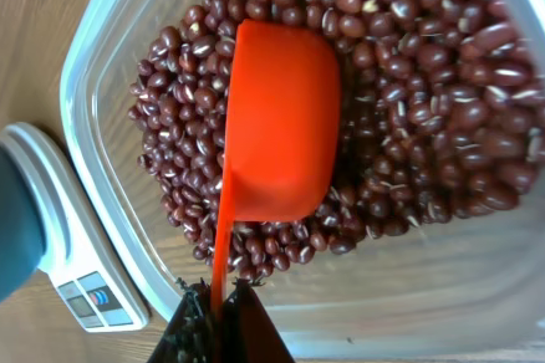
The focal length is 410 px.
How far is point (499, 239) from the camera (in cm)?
13.4
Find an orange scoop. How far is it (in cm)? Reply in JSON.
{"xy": [283, 102], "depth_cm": 10.2}
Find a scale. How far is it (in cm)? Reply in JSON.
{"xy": [81, 265], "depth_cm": 35.8}
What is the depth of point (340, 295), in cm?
19.1
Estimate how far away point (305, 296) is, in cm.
20.7
